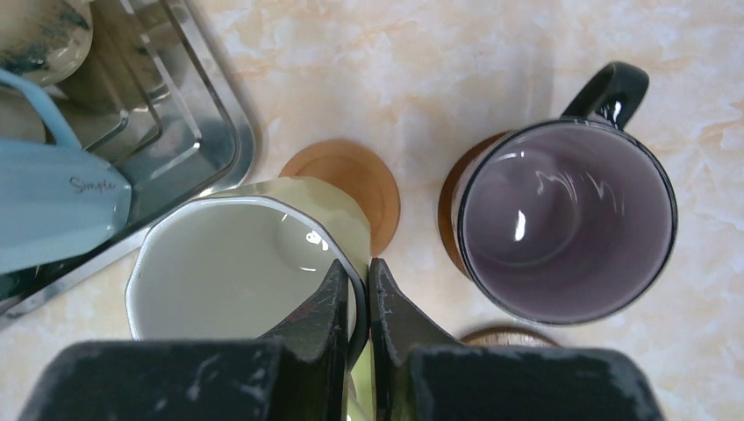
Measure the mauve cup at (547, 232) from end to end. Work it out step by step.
Physical span ≈ 8.9 cm
Opposite edges: (476, 282), (655, 158)
Apparent span = √((655 − 476)² + (282 − 158)²) = 218 px
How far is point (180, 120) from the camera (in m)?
0.279
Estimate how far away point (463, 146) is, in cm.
25.5
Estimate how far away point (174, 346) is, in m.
0.033
